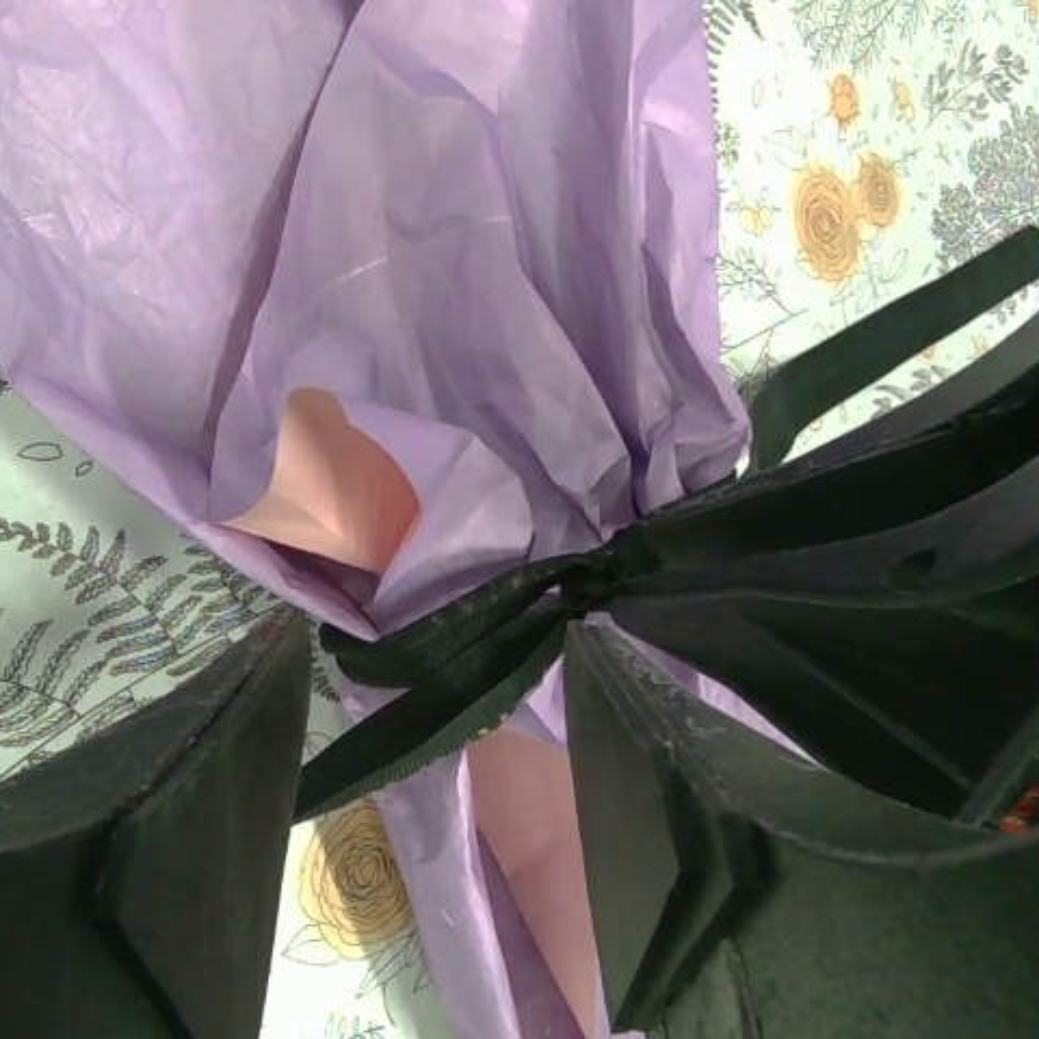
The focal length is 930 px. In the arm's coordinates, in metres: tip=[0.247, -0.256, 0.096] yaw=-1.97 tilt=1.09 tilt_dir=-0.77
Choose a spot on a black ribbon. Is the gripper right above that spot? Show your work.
Black ribbon: pixel (468, 659)
Spot straight below the gripper: (237, 638)
Error right in the image ~ 0.025 m
Error up in the image ~ -0.003 m
Image right, in the arm's axes = (cos(yaw), sin(yaw)) = (cos(-1.97), sin(-1.97)) = (-0.389, -0.921)
Image up, in the arm's axes = (-sin(yaw), cos(yaw)) = (0.921, -0.389)
Move = error right * image right + error up * image up = 0.025 * (-0.389, -0.921) + (-0.003) * (0.921, -0.389) = (-0.012, -0.022) m
Target = tip + move = (0.247, -0.256) + (-0.012, -0.022) = (0.235, -0.278) m
Distance to move = sqrt((-0.012)**2 + (-0.022)**2) = 0.025 m
Lined up (within 0.02 m)? 0.025 >= 0.02, so no
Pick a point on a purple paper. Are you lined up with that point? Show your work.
Purple paper: pixel (245, 200)
Spot straight below the gripper: (237, 638)
Error right in the image ~ -0.010 m
Error up in the image ~ 0.096 m
Image right, in the arm's axes = (cos(yaw), sin(yaw)) = (cos(-1.97), sin(-1.97)) = (-0.389, -0.921)
Image up, in the arm's axes = (-sin(yaw), cos(yaw)) = (0.921, -0.389)
Move = error right * image right + error up * image up = -0.010 * (-0.389, -0.921) + 0.096 * (0.921, -0.389) = (0.092, -0.028) m
Target = tip + move = (0.247, -0.256) + (0.092, -0.028) = (0.339, -0.284) m
Distance to move = sqrt(0.092**2 + (-0.028)**2) = 0.096 m
Lined up (within 0.02 m)? 0.096 >= 0.02, so no
